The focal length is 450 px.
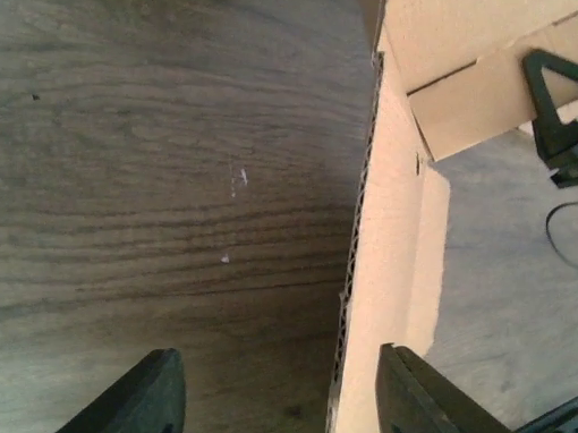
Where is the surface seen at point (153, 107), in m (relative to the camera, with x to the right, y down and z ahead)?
(-0.091, -0.074, 0.296)

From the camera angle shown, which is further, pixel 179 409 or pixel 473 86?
pixel 473 86

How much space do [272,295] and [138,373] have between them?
25.1cm

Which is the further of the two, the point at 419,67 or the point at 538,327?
the point at 538,327

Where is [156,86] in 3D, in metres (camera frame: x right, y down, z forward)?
(-0.090, -0.089, 0.300)

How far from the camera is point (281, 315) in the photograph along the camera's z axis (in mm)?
327

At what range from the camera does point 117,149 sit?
10.89 inches

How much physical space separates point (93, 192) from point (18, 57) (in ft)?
0.29

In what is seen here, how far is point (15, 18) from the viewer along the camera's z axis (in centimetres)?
25.4

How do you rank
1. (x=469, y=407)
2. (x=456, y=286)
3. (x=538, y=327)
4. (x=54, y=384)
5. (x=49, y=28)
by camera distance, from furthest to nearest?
(x=538, y=327)
(x=456, y=286)
(x=49, y=28)
(x=54, y=384)
(x=469, y=407)

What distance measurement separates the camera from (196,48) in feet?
1.06

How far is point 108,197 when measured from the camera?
10.56 inches

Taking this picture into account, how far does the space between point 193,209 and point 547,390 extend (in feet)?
1.57

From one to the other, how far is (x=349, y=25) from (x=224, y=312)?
0.30 metres

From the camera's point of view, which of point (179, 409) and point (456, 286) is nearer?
point (179, 409)

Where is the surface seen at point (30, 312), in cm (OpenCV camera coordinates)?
(-13.9, 5.1, 23.4)

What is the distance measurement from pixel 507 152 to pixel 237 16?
391 millimetres

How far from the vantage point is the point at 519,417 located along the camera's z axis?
481 millimetres

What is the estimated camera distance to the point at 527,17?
303 mm

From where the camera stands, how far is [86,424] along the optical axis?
2.42 inches

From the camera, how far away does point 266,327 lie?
0.32 meters

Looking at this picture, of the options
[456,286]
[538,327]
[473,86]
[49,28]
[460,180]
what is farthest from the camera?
[538,327]

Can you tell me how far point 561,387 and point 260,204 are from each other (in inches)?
18.27
